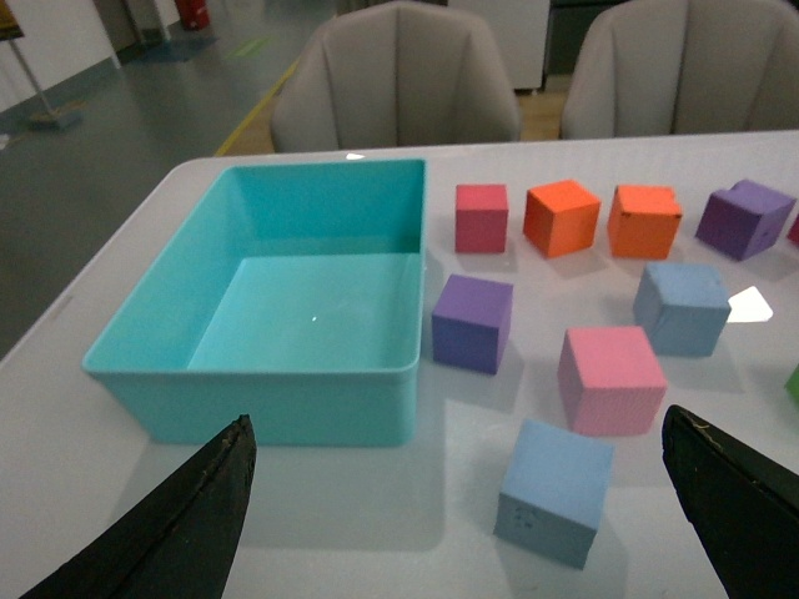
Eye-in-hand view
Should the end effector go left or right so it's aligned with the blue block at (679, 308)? Right
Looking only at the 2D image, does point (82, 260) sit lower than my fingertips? No
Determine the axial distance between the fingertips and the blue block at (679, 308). Around 27.6cm
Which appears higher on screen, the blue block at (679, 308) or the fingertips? The blue block at (679, 308)
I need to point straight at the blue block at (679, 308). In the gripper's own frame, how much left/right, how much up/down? 22.3cm right, 13.7cm down
